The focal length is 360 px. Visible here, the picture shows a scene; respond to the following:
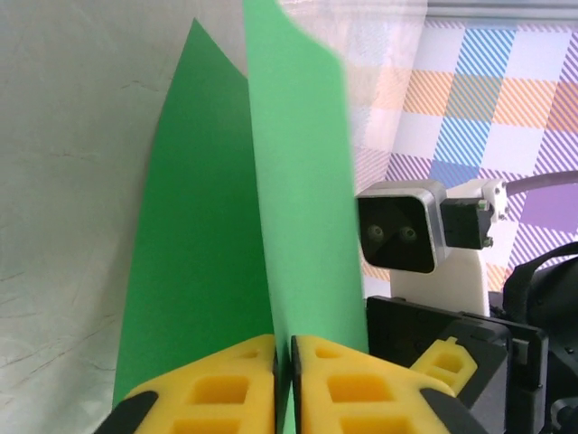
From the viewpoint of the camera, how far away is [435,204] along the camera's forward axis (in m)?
0.164

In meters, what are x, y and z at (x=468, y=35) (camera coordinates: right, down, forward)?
(0.357, -0.353, 0.679)

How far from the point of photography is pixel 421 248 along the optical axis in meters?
0.169

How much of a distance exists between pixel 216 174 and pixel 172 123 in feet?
0.082

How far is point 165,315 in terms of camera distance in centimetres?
13.7

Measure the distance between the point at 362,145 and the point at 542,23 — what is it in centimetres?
47.6

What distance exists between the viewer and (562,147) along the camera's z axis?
619 mm

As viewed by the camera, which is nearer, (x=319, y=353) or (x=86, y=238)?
(x=319, y=353)

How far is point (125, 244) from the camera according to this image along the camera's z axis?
0.410ft

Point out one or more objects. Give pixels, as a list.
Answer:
- thin sheet (298,181)

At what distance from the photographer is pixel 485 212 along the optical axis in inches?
6.37

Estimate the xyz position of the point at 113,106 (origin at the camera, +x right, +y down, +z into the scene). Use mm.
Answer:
(-52, -34, 107)

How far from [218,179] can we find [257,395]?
0.309ft

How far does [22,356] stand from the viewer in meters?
0.100

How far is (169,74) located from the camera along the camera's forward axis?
0.124 m

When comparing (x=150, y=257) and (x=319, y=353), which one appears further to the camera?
(x=150, y=257)

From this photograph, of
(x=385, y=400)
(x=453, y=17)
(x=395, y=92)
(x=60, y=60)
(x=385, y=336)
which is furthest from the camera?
(x=453, y=17)
